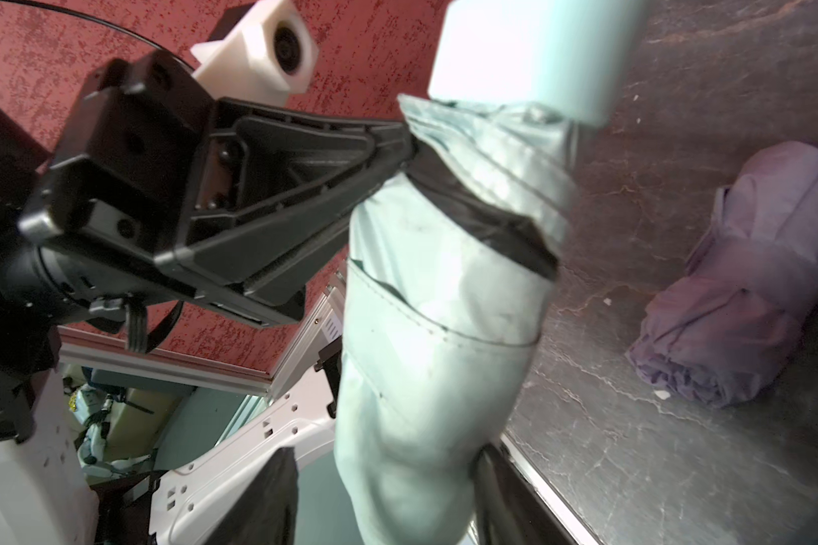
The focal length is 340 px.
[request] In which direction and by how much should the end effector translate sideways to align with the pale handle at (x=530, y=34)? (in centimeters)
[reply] Right by 2.9 cm.
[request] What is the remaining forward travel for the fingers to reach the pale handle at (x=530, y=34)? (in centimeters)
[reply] Around 1.6 cm.
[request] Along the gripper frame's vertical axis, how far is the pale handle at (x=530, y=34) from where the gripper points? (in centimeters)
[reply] Up by 9.7 cm.
